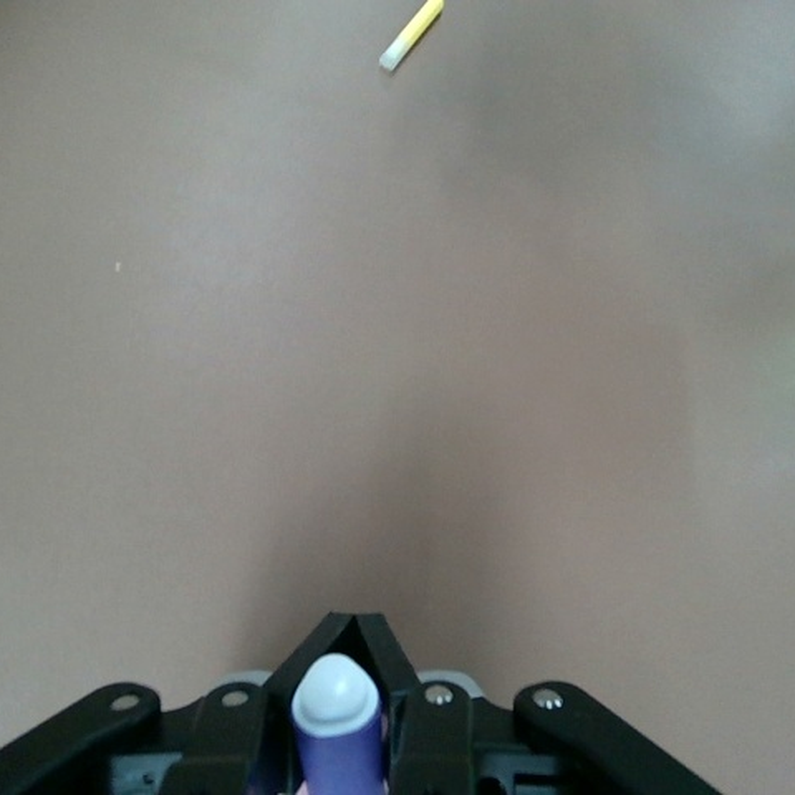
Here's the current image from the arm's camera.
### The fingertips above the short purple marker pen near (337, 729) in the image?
yes

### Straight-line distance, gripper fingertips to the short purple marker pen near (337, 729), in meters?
0.056

